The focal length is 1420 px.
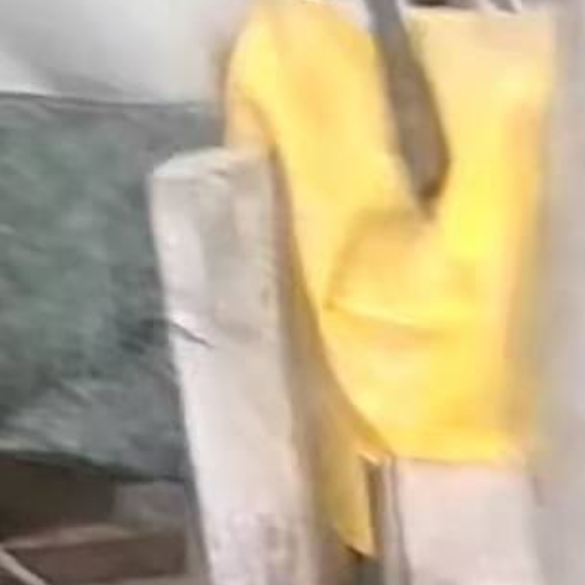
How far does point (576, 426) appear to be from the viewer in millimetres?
931

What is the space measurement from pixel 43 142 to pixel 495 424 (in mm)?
326

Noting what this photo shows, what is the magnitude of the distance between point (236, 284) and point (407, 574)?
0.20 meters

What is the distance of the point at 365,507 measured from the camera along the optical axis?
943 millimetres

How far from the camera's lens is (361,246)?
0.90 metres

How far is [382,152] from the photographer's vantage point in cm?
92.2

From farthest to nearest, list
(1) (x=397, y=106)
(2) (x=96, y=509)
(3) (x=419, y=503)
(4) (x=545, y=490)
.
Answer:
(2) (x=96, y=509), (1) (x=397, y=106), (4) (x=545, y=490), (3) (x=419, y=503)

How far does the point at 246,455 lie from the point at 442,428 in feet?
0.42

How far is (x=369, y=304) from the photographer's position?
885mm

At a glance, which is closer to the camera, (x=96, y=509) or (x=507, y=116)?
(x=507, y=116)

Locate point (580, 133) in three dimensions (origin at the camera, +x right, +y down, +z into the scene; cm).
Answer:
(18.0, -9.9, 89.3)

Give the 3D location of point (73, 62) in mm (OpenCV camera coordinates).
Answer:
(-130, -137, 856)

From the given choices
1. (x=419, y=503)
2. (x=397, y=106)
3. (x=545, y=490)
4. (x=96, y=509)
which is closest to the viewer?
(x=419, y=503)

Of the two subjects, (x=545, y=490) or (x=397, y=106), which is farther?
(x=397, y=106)

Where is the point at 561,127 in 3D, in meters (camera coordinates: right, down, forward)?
(0.168, -0.103, 0.894)

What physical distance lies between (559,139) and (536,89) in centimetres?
3.8

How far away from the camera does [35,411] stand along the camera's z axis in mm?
901

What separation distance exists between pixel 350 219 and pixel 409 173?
0.08 m

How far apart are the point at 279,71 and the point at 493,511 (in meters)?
0.30

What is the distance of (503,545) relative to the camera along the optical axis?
84.2 centimetres

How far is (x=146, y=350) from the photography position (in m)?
0.92

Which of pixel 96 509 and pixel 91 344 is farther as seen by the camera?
pixel 96 509

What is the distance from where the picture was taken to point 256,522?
918mm
